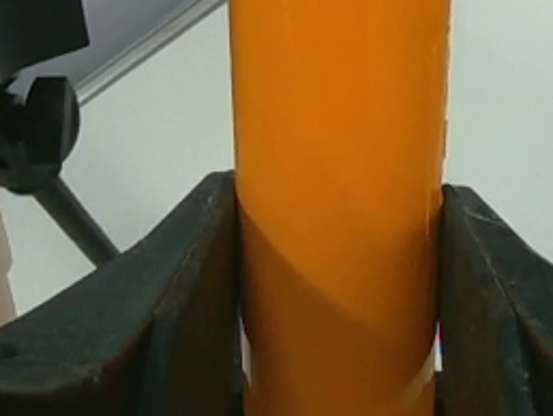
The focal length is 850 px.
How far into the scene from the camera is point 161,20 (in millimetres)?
647

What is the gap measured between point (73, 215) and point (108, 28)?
36.3 cm

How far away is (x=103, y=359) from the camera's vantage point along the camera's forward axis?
2.93 inches

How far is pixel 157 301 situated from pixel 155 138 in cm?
50.2

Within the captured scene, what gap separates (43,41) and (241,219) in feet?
0.500

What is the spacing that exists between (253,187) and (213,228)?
1.1cm

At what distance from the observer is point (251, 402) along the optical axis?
0.476 ft

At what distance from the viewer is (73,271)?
0.553 m

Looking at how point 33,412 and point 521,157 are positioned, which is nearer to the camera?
point 33,412

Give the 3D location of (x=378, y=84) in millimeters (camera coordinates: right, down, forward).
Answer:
(14, -17, 114)

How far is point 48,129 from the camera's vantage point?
10.66 inches

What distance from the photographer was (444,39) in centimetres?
12.0

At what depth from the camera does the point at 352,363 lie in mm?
131

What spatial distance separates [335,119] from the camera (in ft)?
0.379

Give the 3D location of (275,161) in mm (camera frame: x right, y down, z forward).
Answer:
(0, -7, 121)

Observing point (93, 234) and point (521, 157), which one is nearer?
point (93, 234)

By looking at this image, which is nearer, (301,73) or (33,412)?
(33,412)

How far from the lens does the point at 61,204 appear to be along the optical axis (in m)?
0.312

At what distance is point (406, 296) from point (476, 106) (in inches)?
17.45

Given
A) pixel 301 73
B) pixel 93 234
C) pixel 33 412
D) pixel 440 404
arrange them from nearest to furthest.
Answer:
pixel 33 412 < pixel 301 73 < pixel 440 404 < pixel 93 234

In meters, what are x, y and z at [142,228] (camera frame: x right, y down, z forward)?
(-0.085, 0.012, 0.558)

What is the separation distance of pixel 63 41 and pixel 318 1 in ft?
0.569

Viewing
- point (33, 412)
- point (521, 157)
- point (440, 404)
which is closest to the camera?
point (33, 412)
